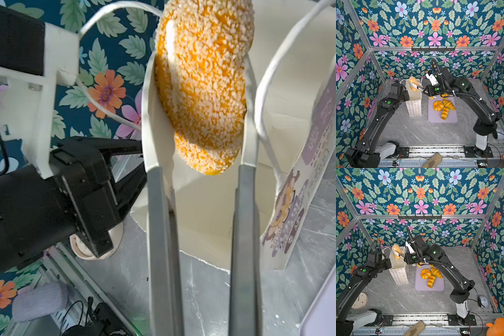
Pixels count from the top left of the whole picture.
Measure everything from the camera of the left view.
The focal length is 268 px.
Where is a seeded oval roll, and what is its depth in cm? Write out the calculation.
Position in the image: (204, 69)
Edge pixels: (154, 63), (244, 72)
Apparent size = sqrt((244 - 154)**2 + (72 - 63)**2) = 90 px
Physical size ~ 5.0 cm
Distance from the camera = focal length * physical size / apparent size = 268 * 5.0 / 90 = 14.9 cm
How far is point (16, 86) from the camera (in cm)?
16.6
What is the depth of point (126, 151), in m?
0.22
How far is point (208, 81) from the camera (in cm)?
14.1
